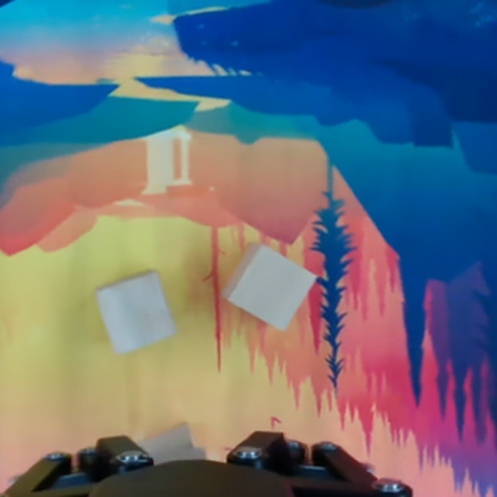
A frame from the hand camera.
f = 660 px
How much is the width of the block seen at (269, 286)?
about 1.3 inches
What's the distance from my viewpoint to the block seen at (269, 286)?
about 11.9 inches
